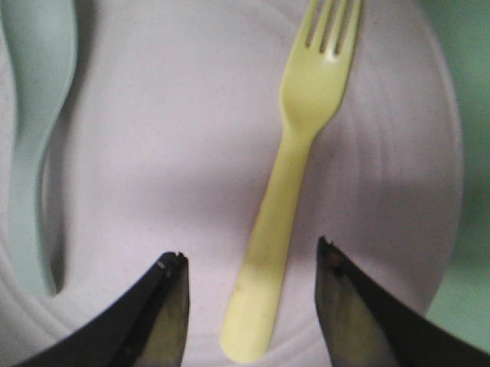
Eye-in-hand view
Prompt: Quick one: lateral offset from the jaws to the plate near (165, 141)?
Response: left 0.038 meters

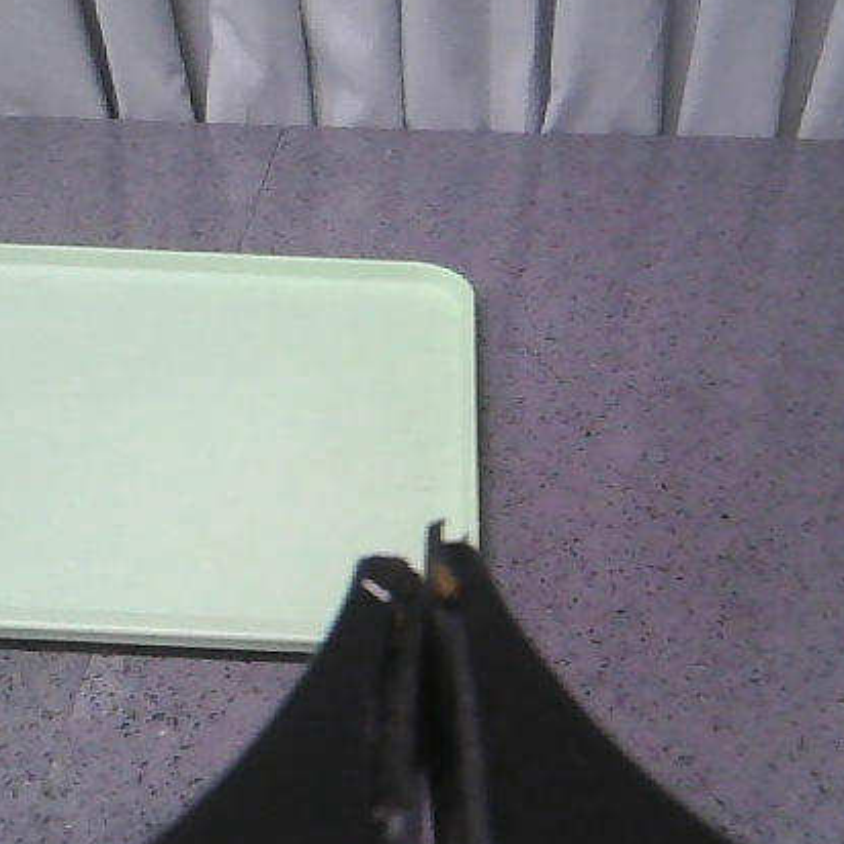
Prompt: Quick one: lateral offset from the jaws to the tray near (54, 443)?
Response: left 0.153 meters

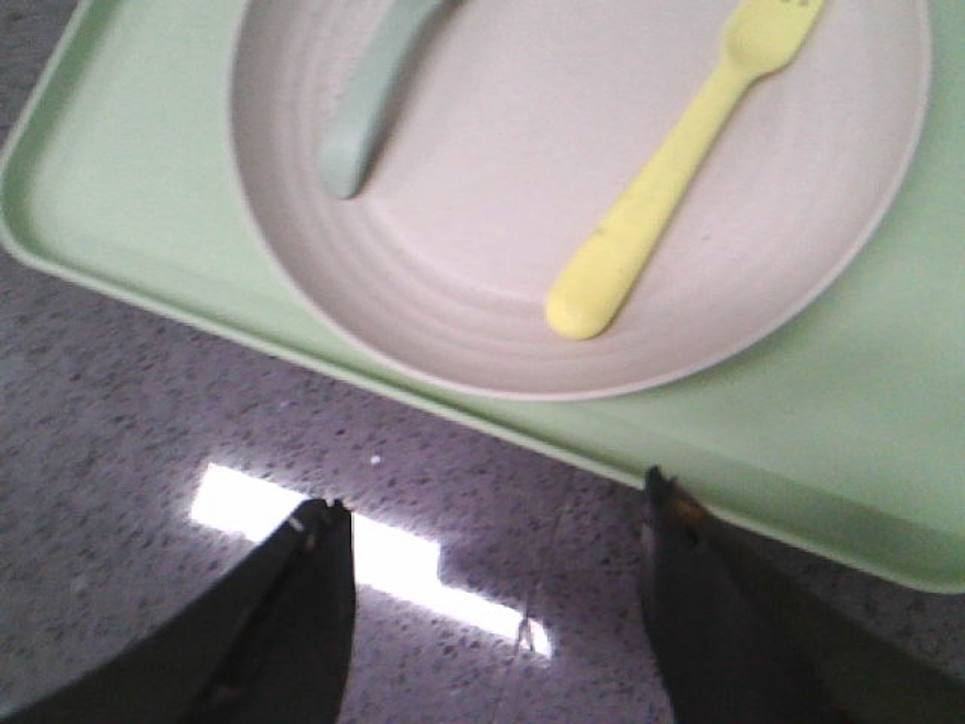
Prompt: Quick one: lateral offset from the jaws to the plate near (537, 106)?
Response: right 0.017 meters

